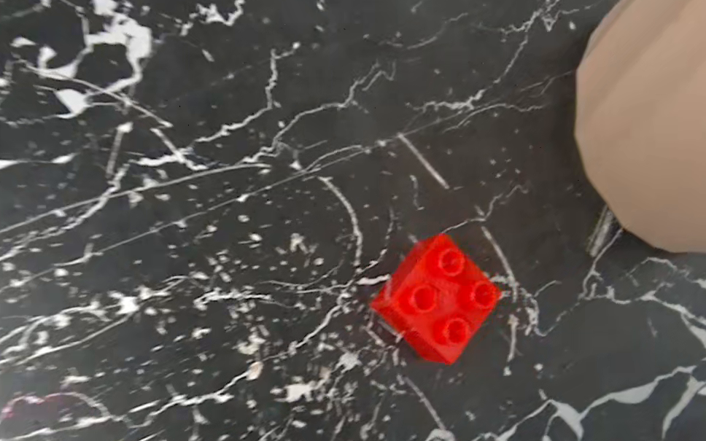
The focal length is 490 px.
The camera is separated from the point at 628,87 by 7.7 inches.
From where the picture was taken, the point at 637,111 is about 7.6 inches away.
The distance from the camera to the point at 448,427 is 7.5 inches.
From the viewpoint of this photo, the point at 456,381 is 7.7 inches away.
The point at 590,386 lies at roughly 8.4 inches from the camera.
